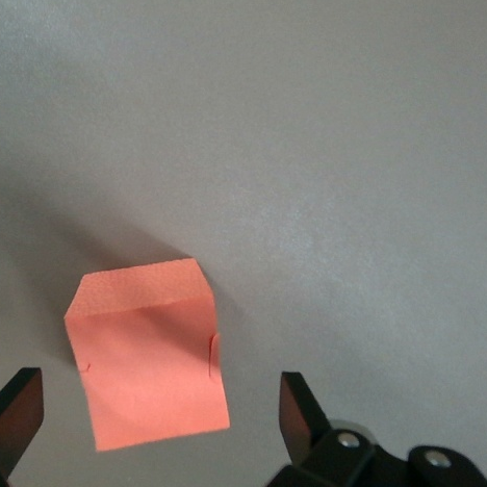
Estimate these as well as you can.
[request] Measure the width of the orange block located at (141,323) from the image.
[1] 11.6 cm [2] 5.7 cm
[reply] 2
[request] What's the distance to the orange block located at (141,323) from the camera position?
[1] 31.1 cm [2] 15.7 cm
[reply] 2
